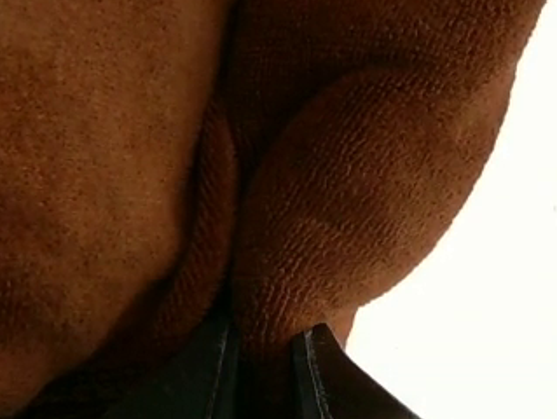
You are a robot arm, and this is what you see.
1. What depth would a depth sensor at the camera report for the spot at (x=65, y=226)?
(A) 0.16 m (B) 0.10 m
B
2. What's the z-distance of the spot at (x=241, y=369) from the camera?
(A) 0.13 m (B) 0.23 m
A
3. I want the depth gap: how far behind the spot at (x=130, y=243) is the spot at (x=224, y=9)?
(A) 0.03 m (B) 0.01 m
A
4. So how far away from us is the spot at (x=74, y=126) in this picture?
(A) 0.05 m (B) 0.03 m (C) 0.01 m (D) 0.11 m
D
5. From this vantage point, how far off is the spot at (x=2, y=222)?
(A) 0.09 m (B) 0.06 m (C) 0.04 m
A
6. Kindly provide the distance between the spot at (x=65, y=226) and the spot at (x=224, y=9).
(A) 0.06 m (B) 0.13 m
A
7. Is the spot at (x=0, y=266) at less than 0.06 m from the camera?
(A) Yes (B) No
B
